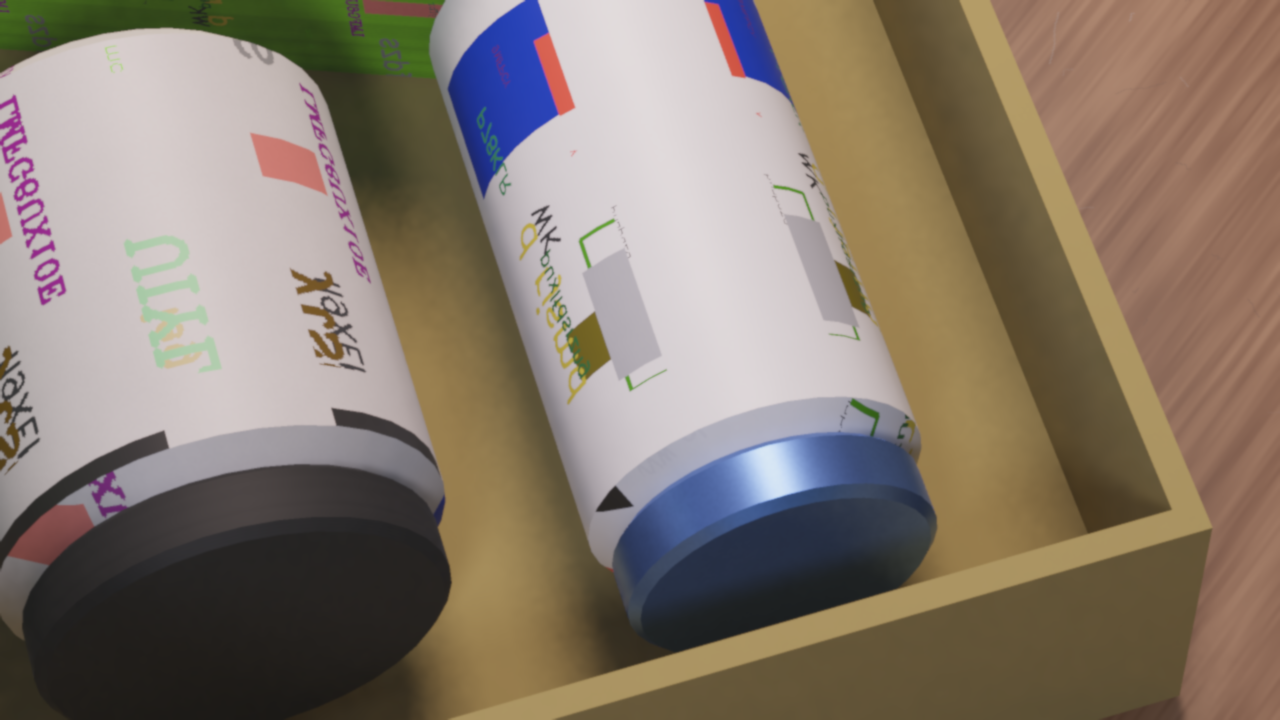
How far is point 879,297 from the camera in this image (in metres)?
0.81

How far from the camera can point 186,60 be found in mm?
746

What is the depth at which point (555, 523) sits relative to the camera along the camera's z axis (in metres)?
0.79

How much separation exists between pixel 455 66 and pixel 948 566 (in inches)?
5.74

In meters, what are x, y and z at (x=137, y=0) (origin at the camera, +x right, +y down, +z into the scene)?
(-0.110, -0.079, 0.829)

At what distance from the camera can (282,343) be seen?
71.5cm

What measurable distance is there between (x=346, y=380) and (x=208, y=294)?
0.03m

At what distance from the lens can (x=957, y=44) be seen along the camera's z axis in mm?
775

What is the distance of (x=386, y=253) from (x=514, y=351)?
0.04 metres

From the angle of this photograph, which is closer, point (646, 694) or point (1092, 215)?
point (646, 694)

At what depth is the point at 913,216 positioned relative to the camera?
821mm

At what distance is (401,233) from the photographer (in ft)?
2.71

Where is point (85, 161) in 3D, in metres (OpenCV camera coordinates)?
(-0.107, -0.038, 0.731)

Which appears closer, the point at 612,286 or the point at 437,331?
the point at 612,286

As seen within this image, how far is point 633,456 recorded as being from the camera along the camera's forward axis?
28.62 inches

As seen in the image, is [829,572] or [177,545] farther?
[829,572]

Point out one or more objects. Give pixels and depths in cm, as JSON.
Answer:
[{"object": "jar", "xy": [686, 309], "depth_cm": 73.2}]

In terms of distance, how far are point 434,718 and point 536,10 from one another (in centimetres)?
14.6
